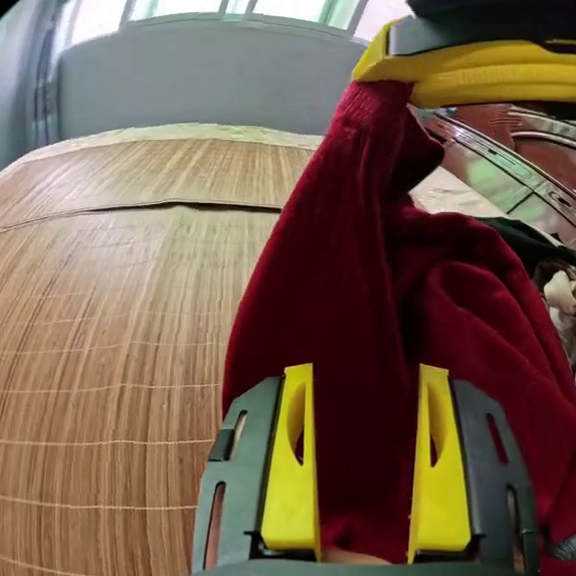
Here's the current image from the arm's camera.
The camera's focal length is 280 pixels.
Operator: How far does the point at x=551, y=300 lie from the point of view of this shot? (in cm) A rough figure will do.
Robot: about 31 centimetres
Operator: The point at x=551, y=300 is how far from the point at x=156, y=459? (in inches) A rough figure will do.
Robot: about 23 inches
